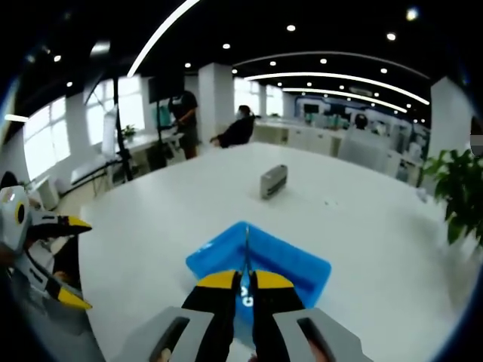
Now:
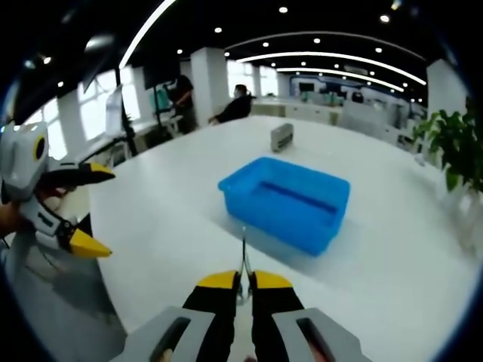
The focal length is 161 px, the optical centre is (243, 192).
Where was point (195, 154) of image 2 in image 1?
[182, 194]
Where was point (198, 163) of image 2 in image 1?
[183, 207]
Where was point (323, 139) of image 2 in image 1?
[321, 179]
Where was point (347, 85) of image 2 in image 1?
[351, 107]
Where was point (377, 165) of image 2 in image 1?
[376, 213]
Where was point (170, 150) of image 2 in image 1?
[162, 181]
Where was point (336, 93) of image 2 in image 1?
[341, 115]
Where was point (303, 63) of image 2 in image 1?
[309, 84]
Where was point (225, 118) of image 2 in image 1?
[226, 140]
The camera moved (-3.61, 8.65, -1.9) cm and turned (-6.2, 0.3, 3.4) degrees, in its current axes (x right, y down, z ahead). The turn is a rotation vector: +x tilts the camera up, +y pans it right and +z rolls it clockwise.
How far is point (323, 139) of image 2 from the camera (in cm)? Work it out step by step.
In image 1: (321, 179)
Lens distortion: too large to triangulate
Depth ≈ 56.8 cm
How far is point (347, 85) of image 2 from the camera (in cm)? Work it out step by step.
In image 1: (351, 107)
Lens distortion: too large to triangulate
Depth ≈ 325.0 cm
